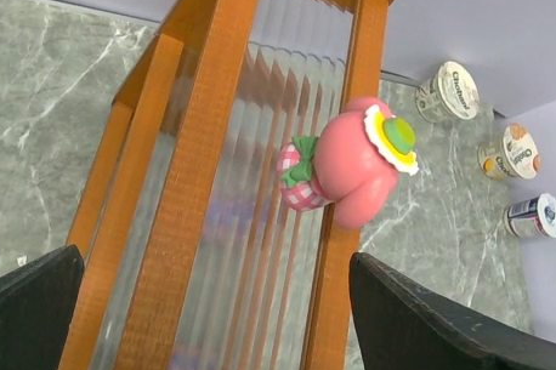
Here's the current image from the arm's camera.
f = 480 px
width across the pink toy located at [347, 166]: 3.8 cm.
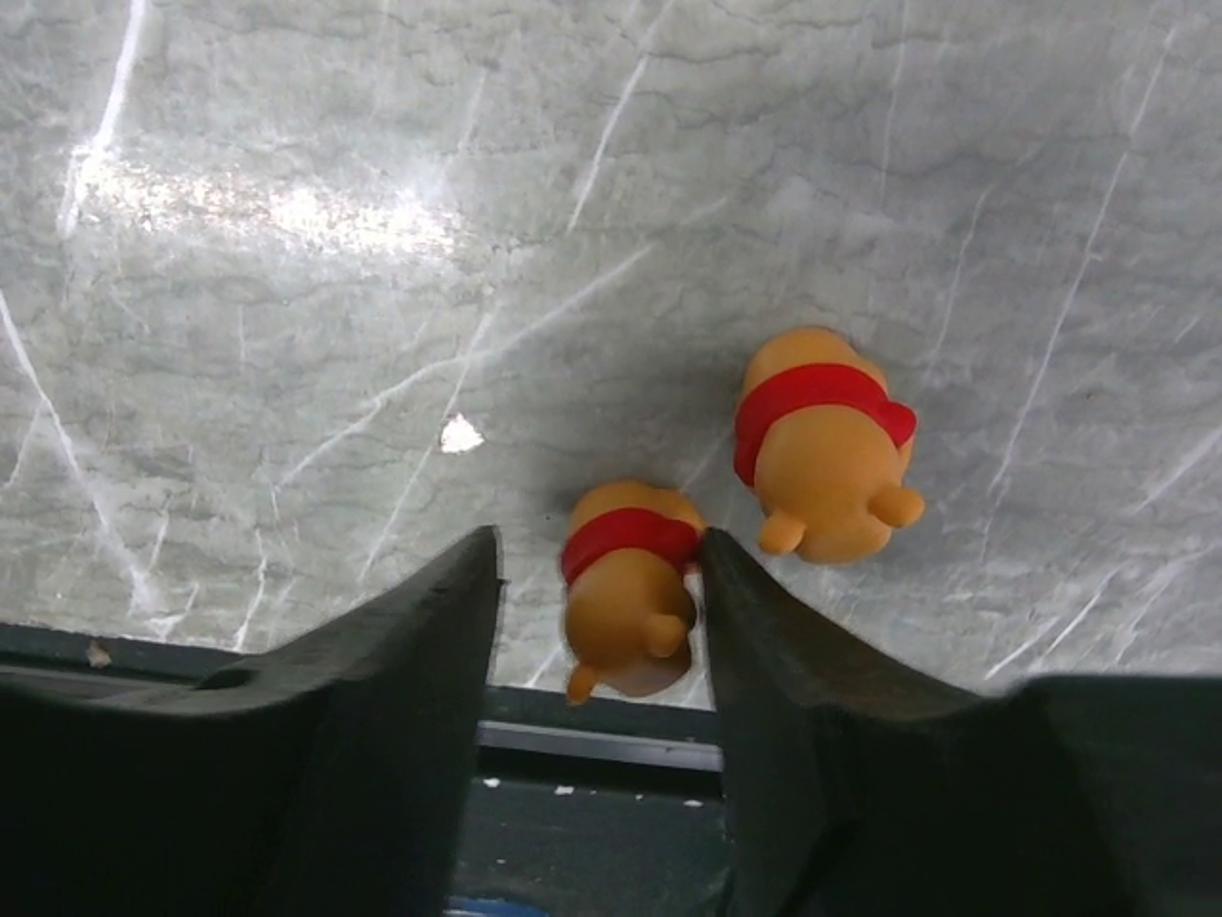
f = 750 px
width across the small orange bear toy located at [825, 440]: 3.0 cm.
